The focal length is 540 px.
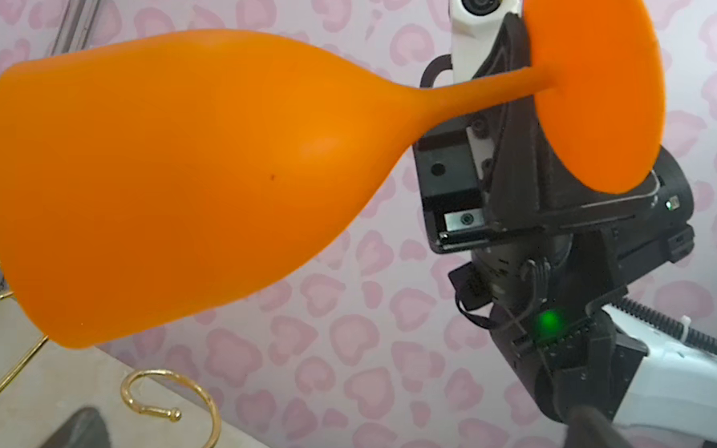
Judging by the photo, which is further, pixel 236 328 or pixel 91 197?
pixel 236 328

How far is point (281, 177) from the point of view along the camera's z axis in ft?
0.427

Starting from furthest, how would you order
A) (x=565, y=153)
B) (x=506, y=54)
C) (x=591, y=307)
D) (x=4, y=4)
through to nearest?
(x=4, y=4) → (x=591, y=307) → (x=506, y=54) → (x=565, y=153)

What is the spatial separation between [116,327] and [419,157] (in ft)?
0.571

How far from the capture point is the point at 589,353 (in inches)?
13.03

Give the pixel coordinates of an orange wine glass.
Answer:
(180, 184)

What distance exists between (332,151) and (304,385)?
2.437ft

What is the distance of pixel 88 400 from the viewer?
27.49 inches

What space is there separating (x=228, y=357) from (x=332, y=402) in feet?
0.547

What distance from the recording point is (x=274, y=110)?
12.9cm

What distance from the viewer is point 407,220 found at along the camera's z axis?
768 millimetres

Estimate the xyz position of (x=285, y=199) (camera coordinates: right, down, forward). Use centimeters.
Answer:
(-1.8, -0.6, 13.3)

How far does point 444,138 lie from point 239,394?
2.232 ft

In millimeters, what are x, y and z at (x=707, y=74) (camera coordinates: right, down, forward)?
(440, -182, 684)

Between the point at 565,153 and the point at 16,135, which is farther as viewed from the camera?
the point at 565,153

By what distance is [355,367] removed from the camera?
32.44 inches

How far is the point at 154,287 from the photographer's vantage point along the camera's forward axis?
0.130 meters

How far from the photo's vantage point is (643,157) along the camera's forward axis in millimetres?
151
